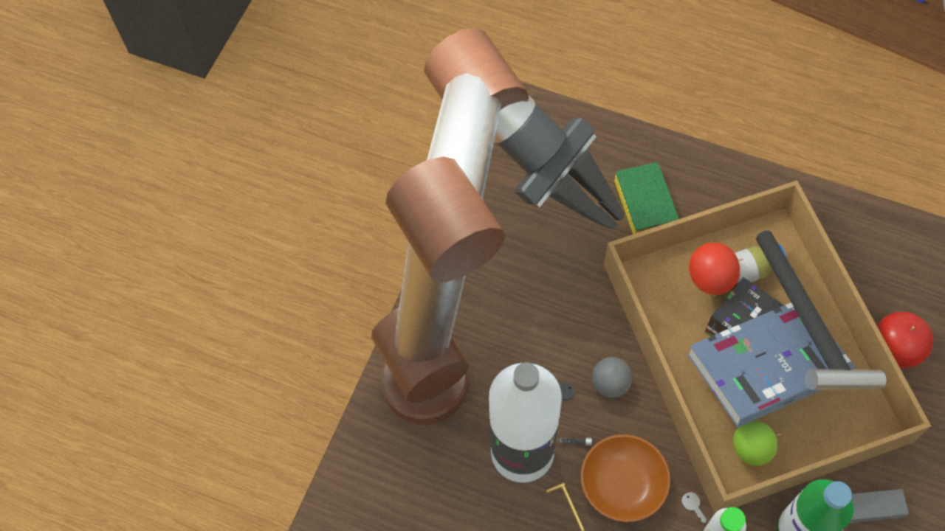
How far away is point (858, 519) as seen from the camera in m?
1.559

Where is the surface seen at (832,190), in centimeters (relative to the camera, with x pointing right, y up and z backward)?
(55.3, 11.5, -179.5)

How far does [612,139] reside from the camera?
1843 millimetres

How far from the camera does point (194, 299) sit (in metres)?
2.768

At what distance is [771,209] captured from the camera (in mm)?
1764

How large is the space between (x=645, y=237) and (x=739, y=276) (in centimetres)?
14.8

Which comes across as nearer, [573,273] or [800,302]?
[800,302]

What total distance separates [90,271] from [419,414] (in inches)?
57.89

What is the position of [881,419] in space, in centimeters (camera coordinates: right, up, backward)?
(57.2, -21.5, -163.3)

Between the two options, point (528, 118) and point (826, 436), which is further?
point (826, 436)

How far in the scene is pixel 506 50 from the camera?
3.053 meters

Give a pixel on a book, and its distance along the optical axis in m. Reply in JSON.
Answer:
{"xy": [760, 363], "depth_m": 1.583}

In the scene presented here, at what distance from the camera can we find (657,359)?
1619 millimetres

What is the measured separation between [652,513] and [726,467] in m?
0.133

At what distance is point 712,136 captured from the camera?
2.925m

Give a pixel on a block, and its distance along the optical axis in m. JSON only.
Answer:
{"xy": [878, 505], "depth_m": 1.565}

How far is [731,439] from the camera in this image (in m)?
1.626

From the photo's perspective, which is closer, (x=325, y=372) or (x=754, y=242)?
(x=754, y=242)

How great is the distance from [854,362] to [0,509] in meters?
1.859
